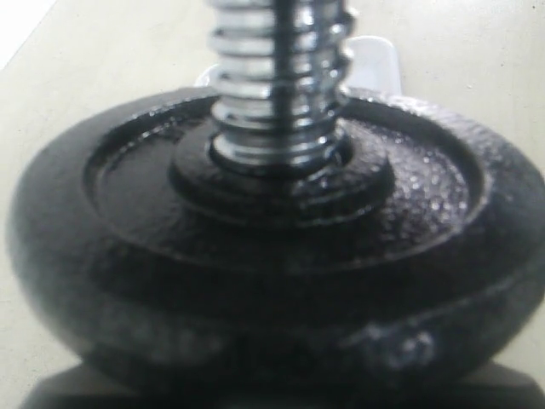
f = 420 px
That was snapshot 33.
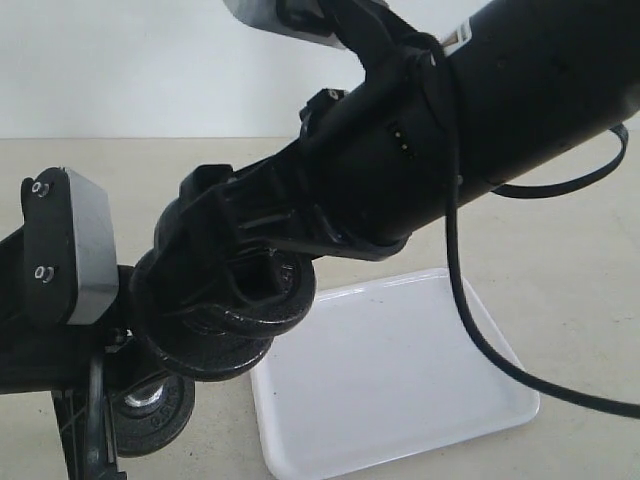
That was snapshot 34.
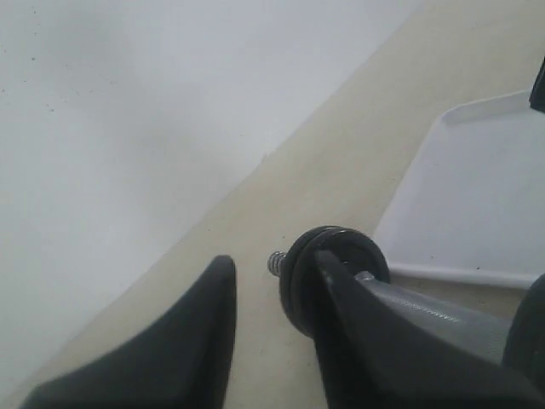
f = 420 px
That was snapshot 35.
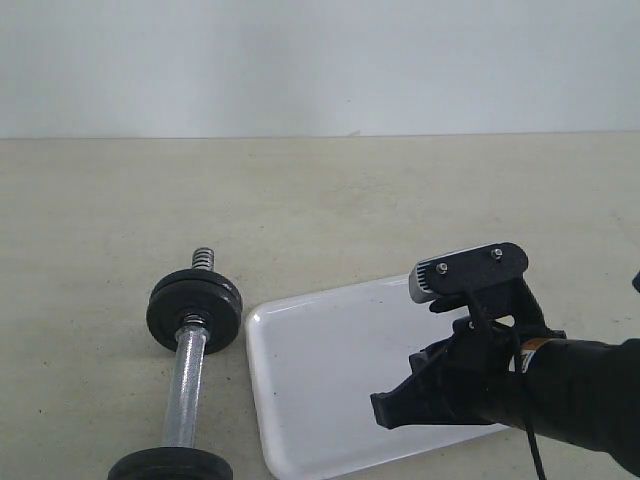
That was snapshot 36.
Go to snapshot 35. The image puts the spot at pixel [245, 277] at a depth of 0.502 metres.
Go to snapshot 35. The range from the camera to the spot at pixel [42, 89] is 0.549 metres.
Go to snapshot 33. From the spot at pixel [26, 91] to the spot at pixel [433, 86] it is 0.512 metres.
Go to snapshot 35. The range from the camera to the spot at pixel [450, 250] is 0.356 metres.
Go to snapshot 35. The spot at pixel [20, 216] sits 0.560 metres from the camera.
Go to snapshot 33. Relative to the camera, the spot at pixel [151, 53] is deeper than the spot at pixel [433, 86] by 0.164 metres.
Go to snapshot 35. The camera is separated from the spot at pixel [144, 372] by 0.065 metres.
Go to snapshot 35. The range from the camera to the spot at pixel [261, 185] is 0.676 metres.
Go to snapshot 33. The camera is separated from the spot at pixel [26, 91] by 0.568 metres.
